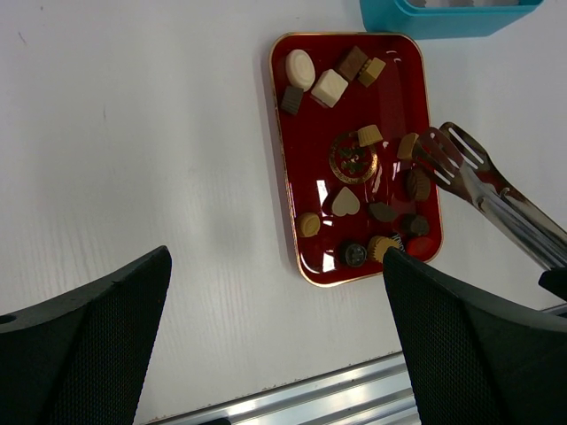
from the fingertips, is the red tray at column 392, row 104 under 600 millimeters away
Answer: Yes
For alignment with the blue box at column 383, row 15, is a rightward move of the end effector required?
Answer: Yes
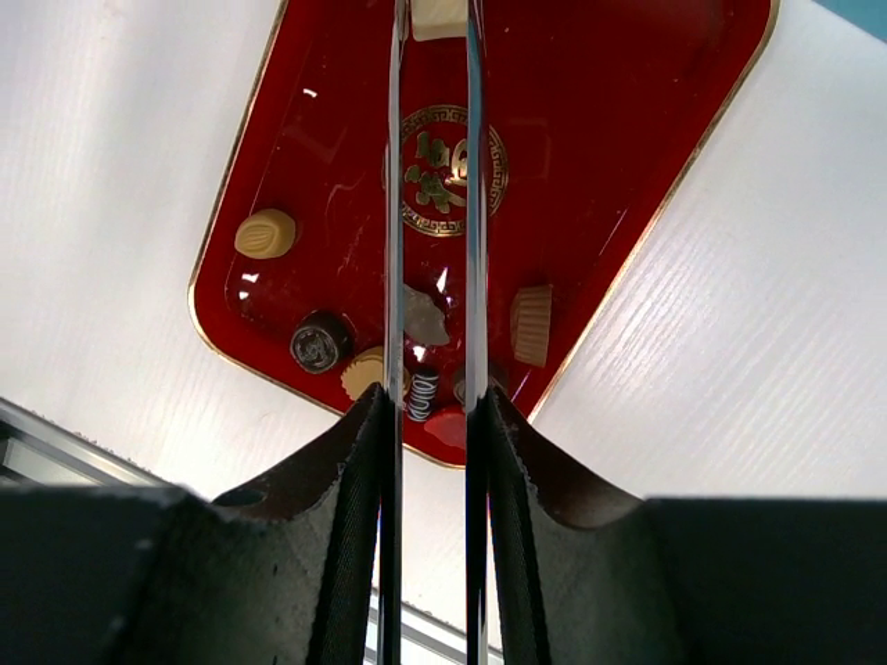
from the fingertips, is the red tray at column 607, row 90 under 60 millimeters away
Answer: No
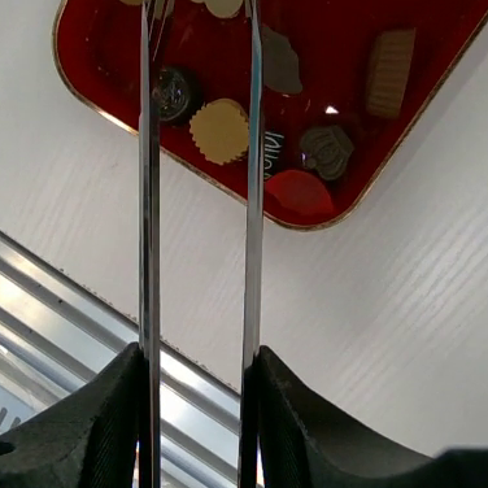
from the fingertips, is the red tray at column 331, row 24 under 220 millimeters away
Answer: Yes
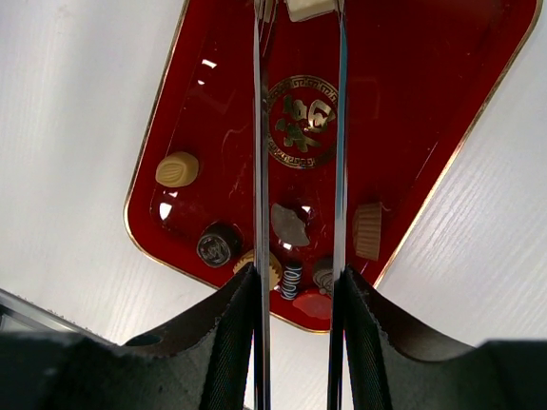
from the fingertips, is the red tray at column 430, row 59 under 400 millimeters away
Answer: Yes
